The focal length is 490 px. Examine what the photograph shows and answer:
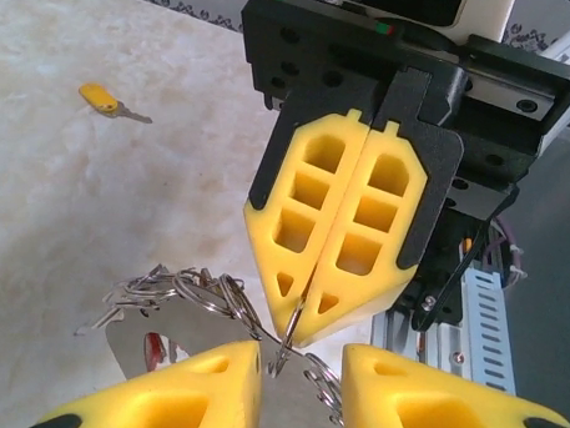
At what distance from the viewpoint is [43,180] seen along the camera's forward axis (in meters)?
0.426

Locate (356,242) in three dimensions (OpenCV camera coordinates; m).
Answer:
(0.020, 0.008, 0.135)

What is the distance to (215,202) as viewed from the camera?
0.457 meters

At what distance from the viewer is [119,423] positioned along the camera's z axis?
0.067m

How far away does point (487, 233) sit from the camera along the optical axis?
51.0cm

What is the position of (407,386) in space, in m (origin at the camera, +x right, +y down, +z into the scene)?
(0.018, 0.026, 0.074)

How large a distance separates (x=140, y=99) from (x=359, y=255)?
44.0cm

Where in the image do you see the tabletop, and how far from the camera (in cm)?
[20,221], 39.8 cm

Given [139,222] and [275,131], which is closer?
[275,131]

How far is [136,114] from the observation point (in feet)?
1.653

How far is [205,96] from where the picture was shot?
1.789ft

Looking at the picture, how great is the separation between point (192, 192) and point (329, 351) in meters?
0.188

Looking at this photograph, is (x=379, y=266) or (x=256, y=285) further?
(x=256, y=285)

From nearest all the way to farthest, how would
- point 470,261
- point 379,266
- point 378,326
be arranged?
point 379,266 → point 378,326 → point 470,261

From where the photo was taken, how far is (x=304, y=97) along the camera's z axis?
0.140 m

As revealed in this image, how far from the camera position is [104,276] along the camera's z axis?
38.7 cm

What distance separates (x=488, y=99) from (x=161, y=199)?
345mm

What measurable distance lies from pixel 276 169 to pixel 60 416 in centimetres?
8.6
